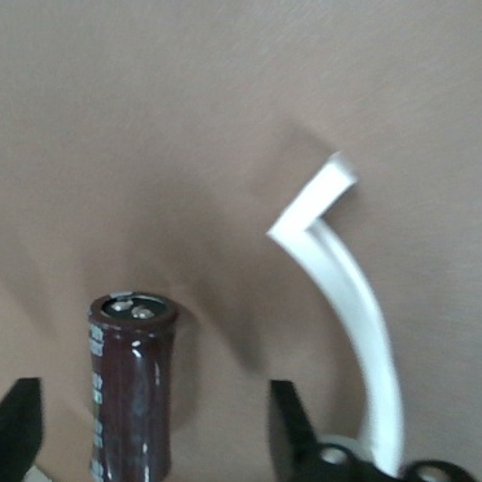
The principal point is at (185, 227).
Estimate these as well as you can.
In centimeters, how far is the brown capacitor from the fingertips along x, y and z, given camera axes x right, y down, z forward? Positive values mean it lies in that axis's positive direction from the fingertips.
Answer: (-0.7, -3.1, -0.4)
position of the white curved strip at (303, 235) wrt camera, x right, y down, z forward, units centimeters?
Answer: (3.3, 0.2, 13.9)
